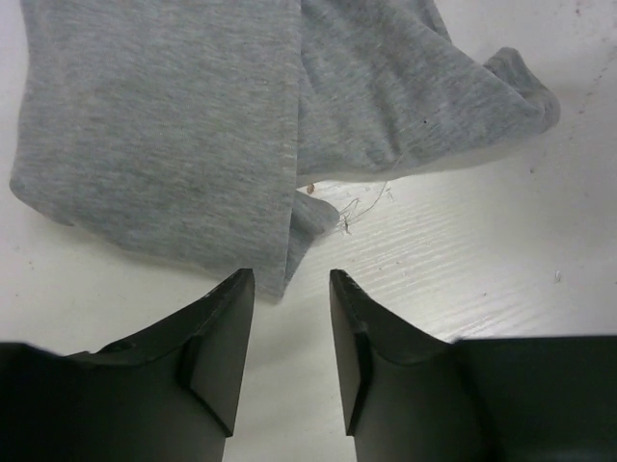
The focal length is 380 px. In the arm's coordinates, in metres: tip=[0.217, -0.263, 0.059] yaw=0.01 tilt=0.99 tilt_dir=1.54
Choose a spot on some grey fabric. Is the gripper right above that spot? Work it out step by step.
Grey fabric: at (176, 119)
Spot straight below the gripper: (287, 277)
Error right in the picture ~ -0.054 m
Error up in the picture ~ 0.077 m
Picture right, in the arm's axes = (cos(yaw), sin(yaw)) = (cos(0.01), sin(0.01)) = (1.000, 0.010)
Picture up, in the arm's axes = (-sin(yaw), cos(yaw)) = (-0.010, 1.000)
Move = error right * picture right + error up * picture up = -0.054 * (1.000, 0.010) + 0.077 * (-0.010, 1.000) = (-0.055, 0.076) m
Target = tip + move = (0.217, -0.263) + (-0.055, 0.076) = (0.162, -0.187) m
Length of the move = sqrt((-0.055)**2 + 0.076**2) = 0.094 m
Lined up (within 0.02 m)? 0.094 >= 0.02, so no
